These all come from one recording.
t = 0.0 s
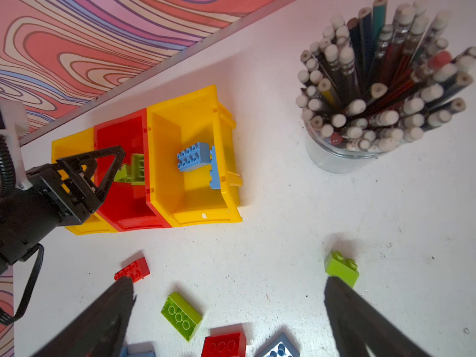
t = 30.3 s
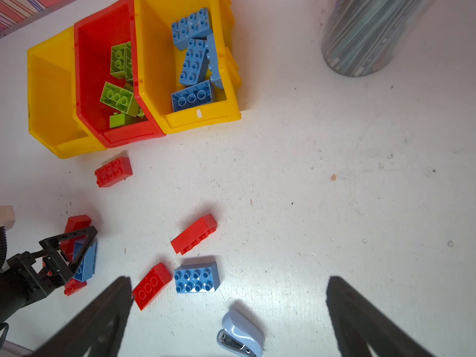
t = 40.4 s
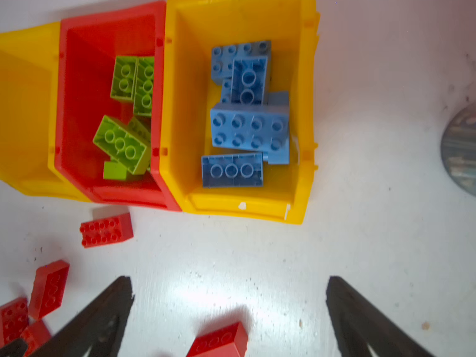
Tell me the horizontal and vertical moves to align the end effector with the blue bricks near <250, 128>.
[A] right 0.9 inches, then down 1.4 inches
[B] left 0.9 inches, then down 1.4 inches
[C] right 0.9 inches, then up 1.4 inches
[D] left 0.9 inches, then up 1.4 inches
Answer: [C]
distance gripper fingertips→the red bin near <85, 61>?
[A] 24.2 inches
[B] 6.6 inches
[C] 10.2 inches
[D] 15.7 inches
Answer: [C]
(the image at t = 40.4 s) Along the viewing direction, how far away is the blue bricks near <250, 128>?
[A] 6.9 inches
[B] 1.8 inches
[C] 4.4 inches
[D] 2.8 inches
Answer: [A]
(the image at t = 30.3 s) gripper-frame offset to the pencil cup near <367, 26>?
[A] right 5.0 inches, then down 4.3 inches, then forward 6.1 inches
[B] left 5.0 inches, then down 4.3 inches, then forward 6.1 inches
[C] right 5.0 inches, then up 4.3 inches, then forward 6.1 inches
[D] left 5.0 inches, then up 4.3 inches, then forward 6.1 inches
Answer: [C]
